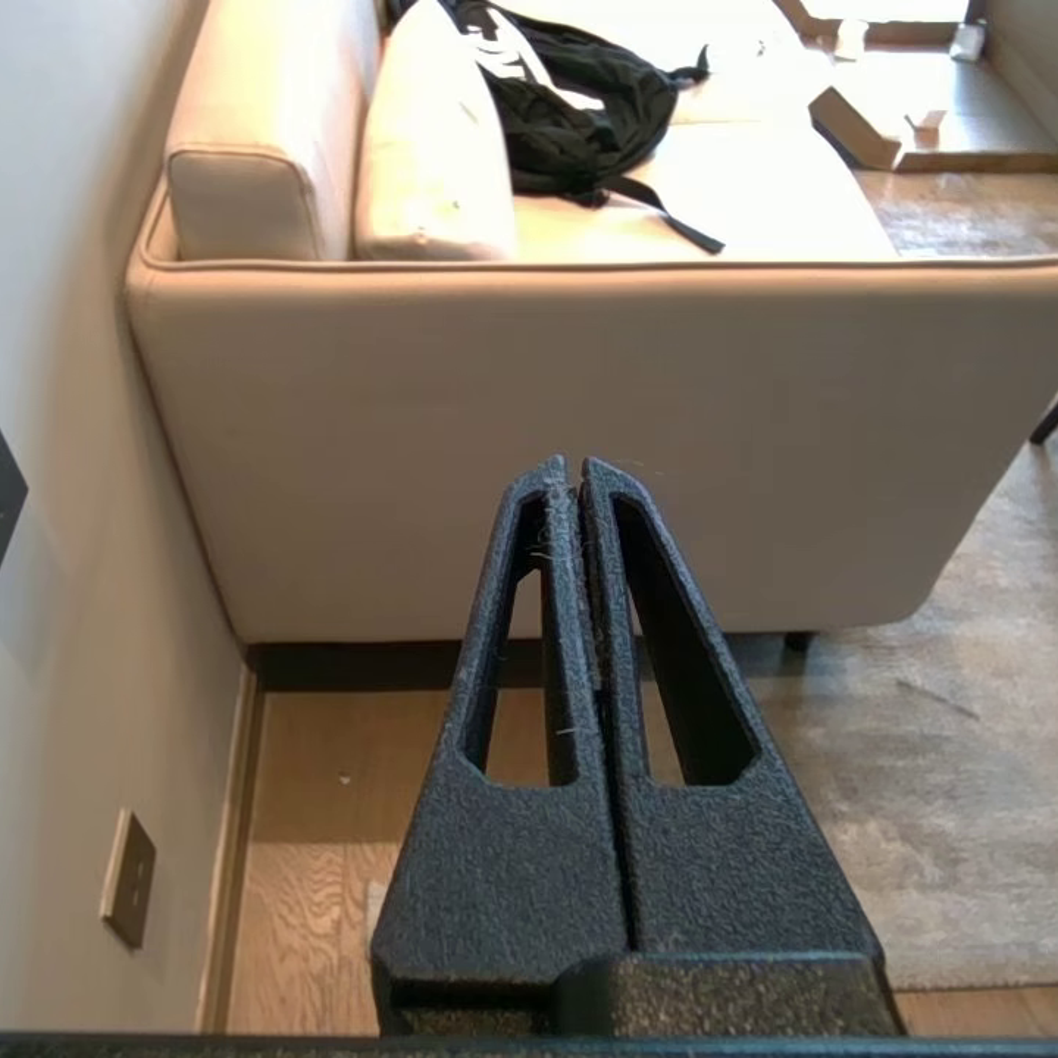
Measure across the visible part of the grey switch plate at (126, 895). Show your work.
Actual size ≈ 9.1 cm
Edge pixels: (121, 939), (136, 818)
Size in pixels = √((136 - 121)² + (939 - 818)²) = 122 px
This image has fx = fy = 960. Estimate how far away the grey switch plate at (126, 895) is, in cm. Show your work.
Distance from the camera = focal length · actual size / size in pixels = 960 · 9.1 / 122 = 71.6 cm
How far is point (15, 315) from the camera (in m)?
0.571
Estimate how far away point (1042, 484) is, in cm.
155.3
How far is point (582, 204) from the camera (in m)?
1.282
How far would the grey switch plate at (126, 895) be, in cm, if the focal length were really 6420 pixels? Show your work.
Distance from the camera = focal length · actual size / size in pixels = 6420 · 9.1 / 122 = 478.9 cm
